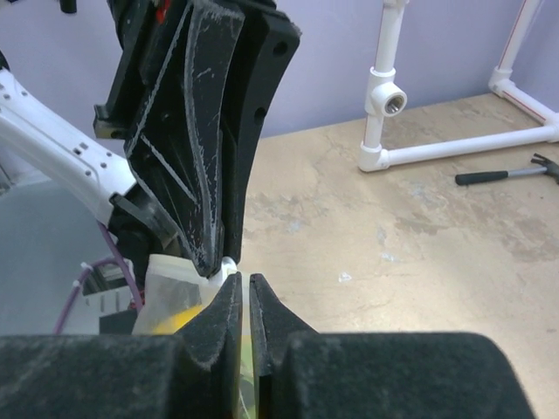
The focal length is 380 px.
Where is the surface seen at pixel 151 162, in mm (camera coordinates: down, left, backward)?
(-25, 70, -202)

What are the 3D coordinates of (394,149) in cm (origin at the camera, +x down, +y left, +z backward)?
(-9.9, -18.8, -64.2)

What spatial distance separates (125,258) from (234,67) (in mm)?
315

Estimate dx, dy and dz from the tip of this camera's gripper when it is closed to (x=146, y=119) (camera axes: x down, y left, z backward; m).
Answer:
(-0.073, 0.053, -0.038)

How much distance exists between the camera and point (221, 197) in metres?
0.182

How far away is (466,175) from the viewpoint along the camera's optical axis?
62.5 cm

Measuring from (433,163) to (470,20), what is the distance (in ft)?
0.961

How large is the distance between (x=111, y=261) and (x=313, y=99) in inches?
18.43

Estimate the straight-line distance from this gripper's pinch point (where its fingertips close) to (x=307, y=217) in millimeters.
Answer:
431

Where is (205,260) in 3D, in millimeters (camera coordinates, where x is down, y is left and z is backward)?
(25, 36, -182)

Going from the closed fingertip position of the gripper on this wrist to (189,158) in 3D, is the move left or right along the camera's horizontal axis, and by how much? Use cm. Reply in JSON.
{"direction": "left", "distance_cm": 3.2}

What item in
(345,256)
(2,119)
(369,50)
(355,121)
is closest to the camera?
(2,119)

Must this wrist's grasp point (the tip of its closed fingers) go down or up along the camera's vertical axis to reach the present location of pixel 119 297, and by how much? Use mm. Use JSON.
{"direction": "down", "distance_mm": 83}

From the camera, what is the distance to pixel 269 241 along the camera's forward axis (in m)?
0.543

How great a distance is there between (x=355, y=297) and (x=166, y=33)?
0.395 meters

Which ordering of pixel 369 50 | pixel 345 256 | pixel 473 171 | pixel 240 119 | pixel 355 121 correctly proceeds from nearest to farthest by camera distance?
pixel 240 119 < pixel 345 256 < pixel 473 171 < pixel 369 50 < pixel 355 121

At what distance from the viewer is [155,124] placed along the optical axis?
0.189 metres

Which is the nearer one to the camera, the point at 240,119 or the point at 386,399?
the point at 386,399

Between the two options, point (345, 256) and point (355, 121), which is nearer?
point (345, 256)

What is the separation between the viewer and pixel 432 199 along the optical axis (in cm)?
60.0

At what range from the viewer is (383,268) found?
0.508m

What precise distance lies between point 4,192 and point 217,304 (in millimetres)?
683

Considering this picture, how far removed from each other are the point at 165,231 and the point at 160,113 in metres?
0.224

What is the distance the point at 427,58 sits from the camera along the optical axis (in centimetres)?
75.2

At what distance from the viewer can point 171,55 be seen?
0.162m

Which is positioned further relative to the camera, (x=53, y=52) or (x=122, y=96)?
(x=53, y=52)

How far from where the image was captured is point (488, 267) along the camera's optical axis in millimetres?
508
